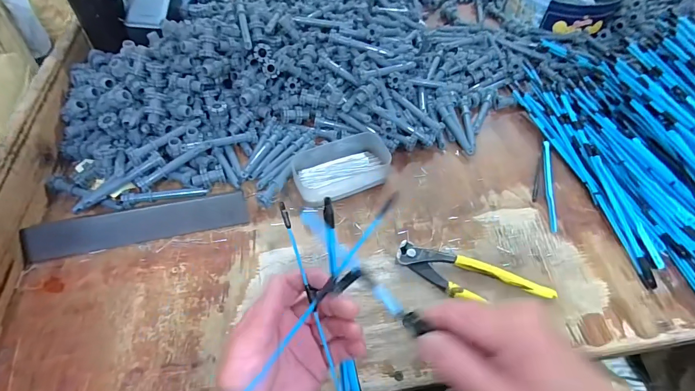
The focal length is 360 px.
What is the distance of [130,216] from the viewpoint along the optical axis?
0.421 m

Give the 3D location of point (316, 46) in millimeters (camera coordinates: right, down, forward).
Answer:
(-47, -222, 541)

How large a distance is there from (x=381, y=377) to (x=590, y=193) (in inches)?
13.67

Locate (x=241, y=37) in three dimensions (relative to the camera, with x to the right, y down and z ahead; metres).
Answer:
(-0.148, -0.221, 0.509)

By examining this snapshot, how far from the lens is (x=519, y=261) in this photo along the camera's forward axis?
1.341ft

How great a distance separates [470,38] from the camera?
628 mm

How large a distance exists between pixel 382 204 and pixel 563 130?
0.916 feet

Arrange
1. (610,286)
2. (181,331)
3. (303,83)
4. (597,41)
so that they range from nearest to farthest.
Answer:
(181,331)
(610,286)
(303,83)
(597,41)

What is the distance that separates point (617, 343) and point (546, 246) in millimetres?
113

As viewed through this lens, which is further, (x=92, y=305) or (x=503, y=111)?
(x=503, y=111)

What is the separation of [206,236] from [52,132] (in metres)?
0.242

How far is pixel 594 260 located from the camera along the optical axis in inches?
16.26

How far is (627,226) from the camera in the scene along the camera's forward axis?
419 millimetres

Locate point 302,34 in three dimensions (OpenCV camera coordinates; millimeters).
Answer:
(-69, -247, 559)

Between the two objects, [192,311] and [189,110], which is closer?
[192,311]

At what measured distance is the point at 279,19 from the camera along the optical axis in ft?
1.800

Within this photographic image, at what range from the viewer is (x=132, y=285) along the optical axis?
376mm

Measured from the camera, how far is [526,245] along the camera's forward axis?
0.422 m

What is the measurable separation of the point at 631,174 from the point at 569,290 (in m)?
0.184

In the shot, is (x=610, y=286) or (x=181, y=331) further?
(x=610, y=286)

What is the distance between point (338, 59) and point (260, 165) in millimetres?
204

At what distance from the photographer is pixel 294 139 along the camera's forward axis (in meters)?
0.495

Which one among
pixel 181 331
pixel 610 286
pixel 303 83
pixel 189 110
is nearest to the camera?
pixel 181 331
